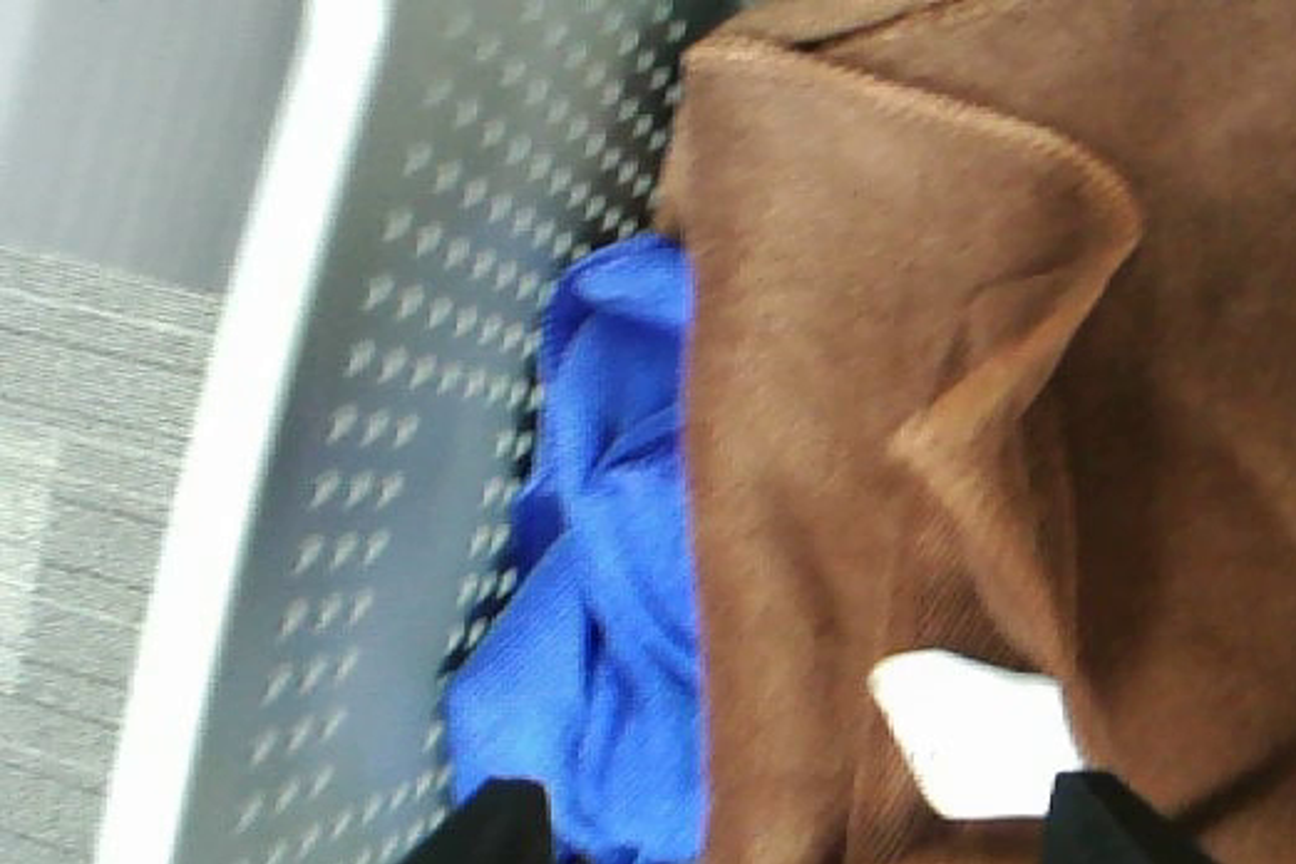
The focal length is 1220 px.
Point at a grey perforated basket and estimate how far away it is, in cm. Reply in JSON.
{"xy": [423, 423], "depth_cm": 21.3}
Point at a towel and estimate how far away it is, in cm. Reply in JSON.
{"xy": [996, 423], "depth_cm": 15.0}
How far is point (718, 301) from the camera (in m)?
0.226
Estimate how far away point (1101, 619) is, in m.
0.227
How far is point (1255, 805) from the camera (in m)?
0.220
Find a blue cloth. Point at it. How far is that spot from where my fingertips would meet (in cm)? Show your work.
Where the fingertips would meet: pixel (788, 863), depth ≈ 12.1 cm
Blue cloth: pixel (597, 619), depth ≈ 25.1 cm
Forward = object depth − fingertip depth = 25.1 − 12.1 = 13.0 cm
Right of the fingertips ≈ -3.9 cm
Down from the fingertips ≈ -1.6 cm
Distance = √(forward² + right² + down²) = √(13.0² + (-3.9)² + (-1.6)²) = 13.7 cm
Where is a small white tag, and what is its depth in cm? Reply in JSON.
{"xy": [974, 731], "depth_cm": 18.7}
